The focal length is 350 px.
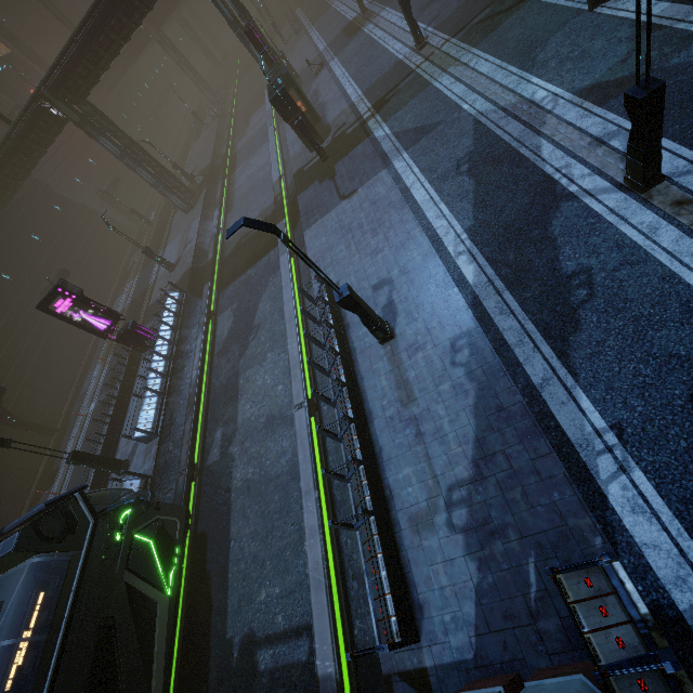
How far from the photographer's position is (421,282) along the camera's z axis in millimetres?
11414

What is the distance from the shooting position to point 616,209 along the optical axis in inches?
343

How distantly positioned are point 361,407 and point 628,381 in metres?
6.28

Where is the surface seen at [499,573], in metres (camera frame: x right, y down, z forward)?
(2.96, 4.39, 6.70)

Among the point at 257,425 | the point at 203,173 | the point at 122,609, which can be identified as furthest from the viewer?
the point at 203,173

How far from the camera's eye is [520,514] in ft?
22.8

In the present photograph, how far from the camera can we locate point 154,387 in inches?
725

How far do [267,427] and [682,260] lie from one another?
13385mm

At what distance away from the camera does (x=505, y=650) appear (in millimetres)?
6152

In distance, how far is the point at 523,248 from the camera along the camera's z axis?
9.76 m

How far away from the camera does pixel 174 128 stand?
224ft

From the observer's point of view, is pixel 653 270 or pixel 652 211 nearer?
pixel 653 270

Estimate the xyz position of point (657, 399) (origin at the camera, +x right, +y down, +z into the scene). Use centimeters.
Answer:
(587, 99, 654)

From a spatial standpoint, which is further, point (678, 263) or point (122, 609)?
point (122, 609)

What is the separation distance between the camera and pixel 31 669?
29.5 ft

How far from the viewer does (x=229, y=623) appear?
10945 millimetres

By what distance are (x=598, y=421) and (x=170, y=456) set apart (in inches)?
656

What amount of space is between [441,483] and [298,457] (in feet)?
16.8

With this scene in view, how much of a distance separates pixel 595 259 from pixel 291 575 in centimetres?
1204

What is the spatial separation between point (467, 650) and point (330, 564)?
4191 millimetres

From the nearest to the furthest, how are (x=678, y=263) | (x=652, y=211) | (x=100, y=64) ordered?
(x=678, y=263), (x=652, y=211), (x=100, y=64)

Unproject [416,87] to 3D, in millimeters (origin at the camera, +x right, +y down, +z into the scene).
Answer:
(3625, -13460, 17984)

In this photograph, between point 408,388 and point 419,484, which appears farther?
point 408,388
